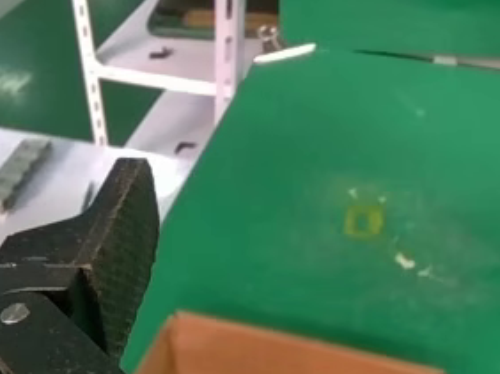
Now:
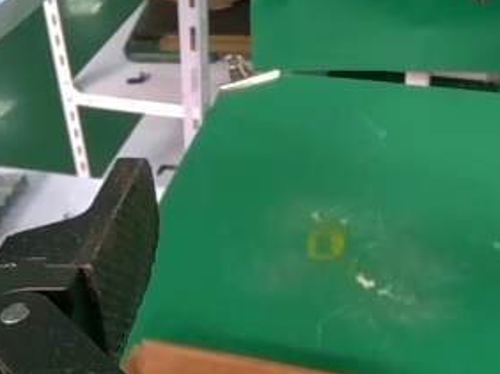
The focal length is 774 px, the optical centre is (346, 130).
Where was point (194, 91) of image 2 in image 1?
[227, 61]
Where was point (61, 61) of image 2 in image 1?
[84, 32]
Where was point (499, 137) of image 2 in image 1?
out of view
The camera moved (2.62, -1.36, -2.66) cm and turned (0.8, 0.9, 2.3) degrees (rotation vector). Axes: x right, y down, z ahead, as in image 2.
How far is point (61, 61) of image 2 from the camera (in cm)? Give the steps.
Match in image 1: (84, 32)
Lens distortion: small
With the camera's turn undone = (84, 32) rotated by (-0.8, -0.9, -2.3) degrees = (67, 53)
Disparity in y = 53 - 61 = -8 px, too small to triangulate
Depth ≈ 161.9 cm
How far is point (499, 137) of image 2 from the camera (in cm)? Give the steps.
Match in image 1: out of view, so can't triangulate
Depth ≈ 83.1 cm
